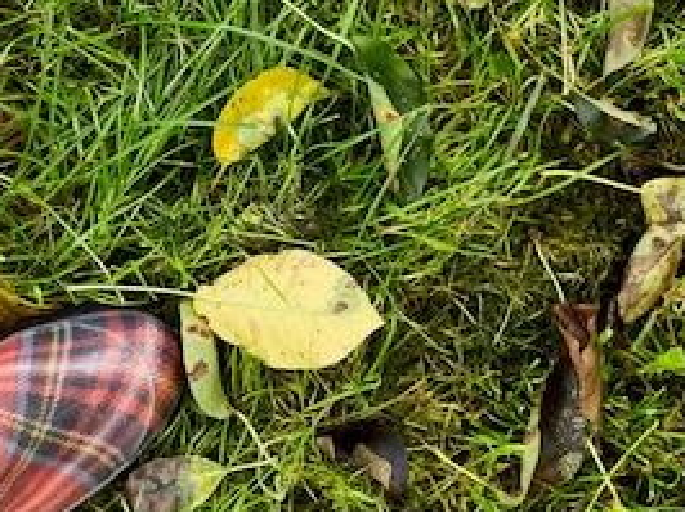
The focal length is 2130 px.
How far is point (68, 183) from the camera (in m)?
1.018
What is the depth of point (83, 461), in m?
1.025
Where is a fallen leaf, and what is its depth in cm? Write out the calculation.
Pixel: (289, 310)
Opposite edges: (194, 297), (379, 322)
Size in pixels = √((379 - 194)² + (322 - 297)²) = 187 px
Physical size ≈ 8.7 cm
Distance = focal length · physical size / size in pixels = 2130 · 8.7 / 187 = 99.1 cm
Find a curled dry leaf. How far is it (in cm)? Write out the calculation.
Pixel: (567, 400)
Opposite edges: (549, 484), (588, 304)
Size in pixels = √((588 - 549)² + (484 - 304)²) = 184 px
Physical size ≈ 8.8 cm
Distance = focal length · physical size / size in pixels = 2130 · 8.8 / 184 = 101.9 cm
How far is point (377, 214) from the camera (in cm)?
101.4
